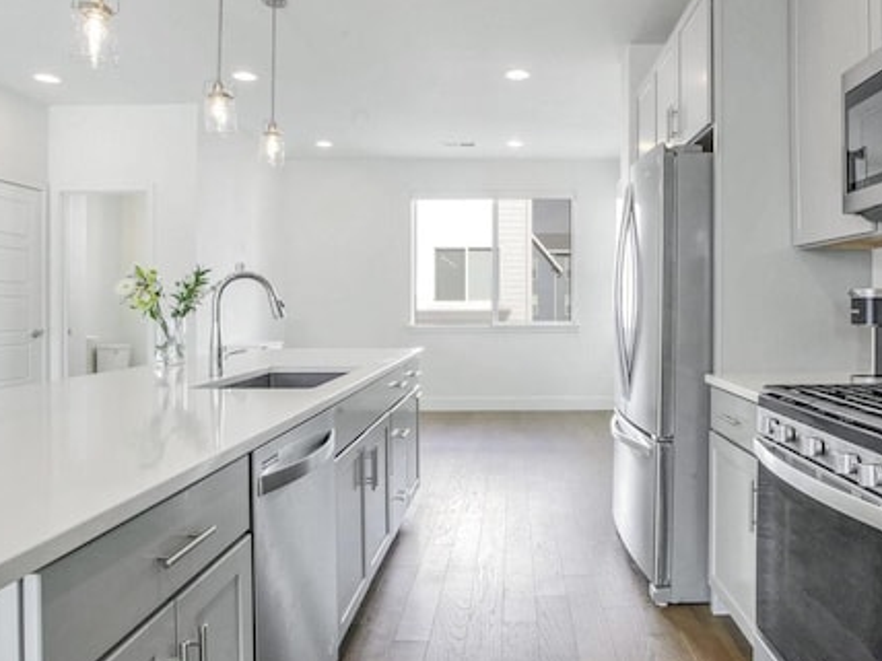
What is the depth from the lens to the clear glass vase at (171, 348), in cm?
253.0
